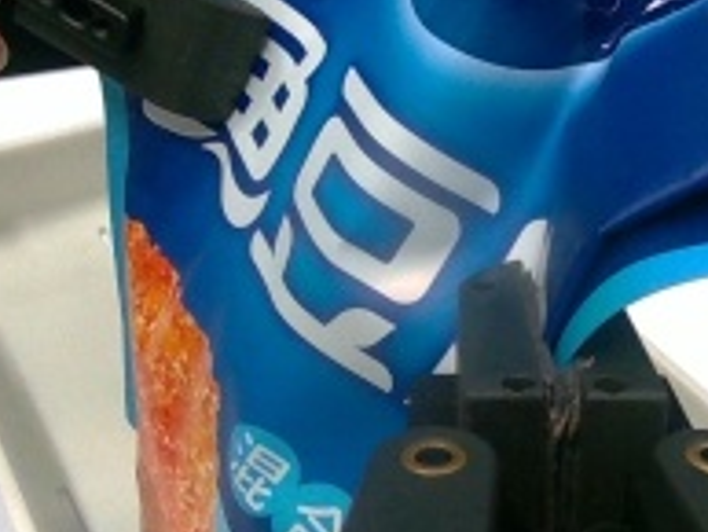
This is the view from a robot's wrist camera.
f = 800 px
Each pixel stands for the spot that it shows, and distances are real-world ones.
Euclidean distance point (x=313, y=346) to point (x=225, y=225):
2.8 centimetres.
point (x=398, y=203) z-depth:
11.7 centimetres.
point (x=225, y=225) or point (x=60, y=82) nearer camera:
Point (x=225, y=225).
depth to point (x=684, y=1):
8.5 centimetres.
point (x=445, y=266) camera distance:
11.6 centimetres.
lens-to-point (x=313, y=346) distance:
13.5 centimetres.
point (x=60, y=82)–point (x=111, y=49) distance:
31.7 centimetres.
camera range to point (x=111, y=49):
14.2 centimetres.
